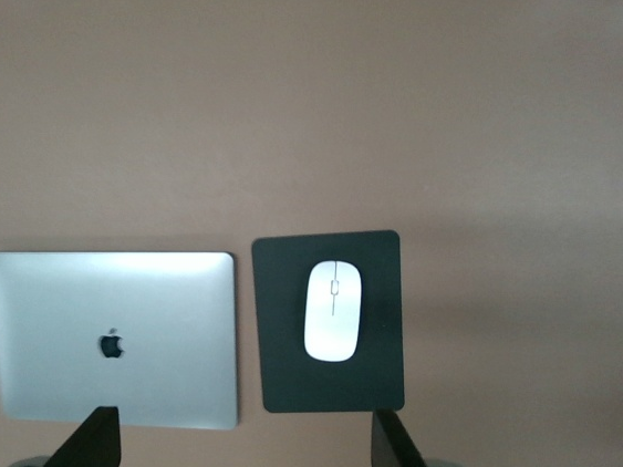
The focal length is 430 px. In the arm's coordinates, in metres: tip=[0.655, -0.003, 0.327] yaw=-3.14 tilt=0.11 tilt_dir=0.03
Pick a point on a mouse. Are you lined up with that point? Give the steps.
Mouse: pixel (333, 296)
Going straight down, the gripper lands at: (293, 296)
Offset right in the picture ≈ 0.044 m
Offset up in the picture ≈ 0.002 m
Picture right, in the arm's axes = (cos(yaw), sin(yaw)) = (cos(-3.14), sin(-3.14)) = (-1.000, -0.002)
Picture up, in the arm's axes = (-sin(yaw), cos(yaw)) = (0.002, -1.000)
Move = offset right × picture right + offset up × picture up = 0.044 × (-1.000, -0.002) + 0.002 × (0.002, -1.000) = (-0.044, -0.002) m
New position = tip + move = (0.655, -0.003) + (-0.044, -0.002) = (0.611, -0.005) m
Length of the move = √((-0.044)² + (-0.002)²) = 0.044 m
Lined up (within 0.02 m)? 0.044 ≥ 0.02, so no
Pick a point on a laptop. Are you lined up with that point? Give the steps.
Laptop: pixel (127, 330)
Going straight down, the gripper lands at: (293, 296)
Offset right in the picture ≈ -0.197 m
Offset up in the picture ≈ -0.040 m
Picture right, in the arm's axes = (cos(yaw), sin(yaw)) = (cos(-3.14), sin(-3.14)) = (-1.000, -0.002)
Picture up, in the arm's axes = (-sin(yaw), cos(yaw)) = (0.002, -1.000)
Move = offset right × picture right + offset up × picture up = -0.197 × (-1.000, -0.002) + (-0.040) × (0.002, -1.000) = (0.197, 0.040) m
New position = tip + move = (0.655, -0.003) + (0.197, 0.040) = (0.852, 0.037) m
Length of the move = √(0.197² + 0.040²) = 0.201 m
Lined up (within 0.02 m)? 0.201 ≥ 0.02, so no
